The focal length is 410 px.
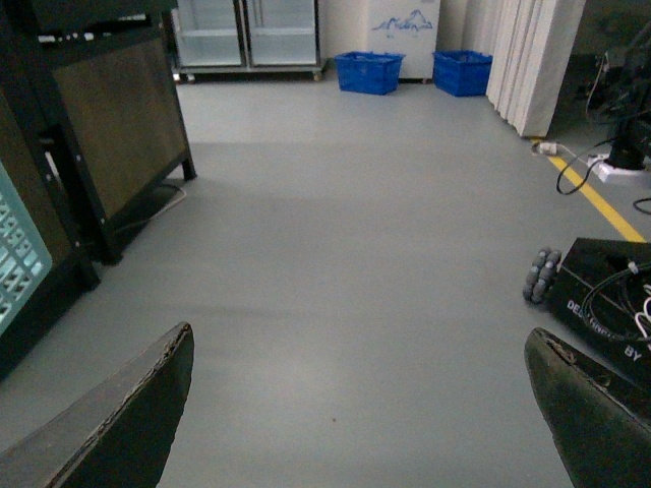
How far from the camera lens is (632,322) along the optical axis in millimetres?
720

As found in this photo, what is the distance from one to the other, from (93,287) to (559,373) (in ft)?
3.912

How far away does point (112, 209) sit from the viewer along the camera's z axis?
1.134 m

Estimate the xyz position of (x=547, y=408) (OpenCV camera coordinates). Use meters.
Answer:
(0.049, 0.036, 0.089)

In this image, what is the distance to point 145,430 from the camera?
0.077 meters

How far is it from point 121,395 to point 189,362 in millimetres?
24

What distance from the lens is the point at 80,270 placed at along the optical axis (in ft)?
3.383

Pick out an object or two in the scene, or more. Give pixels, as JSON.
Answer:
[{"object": "black stand", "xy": [102, 153]}]

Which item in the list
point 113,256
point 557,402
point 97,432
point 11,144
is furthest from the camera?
point 113,256

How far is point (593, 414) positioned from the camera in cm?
7.6

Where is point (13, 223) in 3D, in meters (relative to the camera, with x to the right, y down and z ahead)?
(-0.611, -0.051, 0.785)

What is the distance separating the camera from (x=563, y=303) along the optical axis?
860mm

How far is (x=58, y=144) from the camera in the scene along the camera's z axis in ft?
3.128

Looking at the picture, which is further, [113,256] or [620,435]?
[113,256]

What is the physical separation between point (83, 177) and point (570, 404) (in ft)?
3.812

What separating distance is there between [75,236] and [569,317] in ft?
3.780

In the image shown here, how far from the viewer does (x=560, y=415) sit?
8.5 centimetres

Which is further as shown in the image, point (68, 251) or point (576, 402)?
point (68, 251)
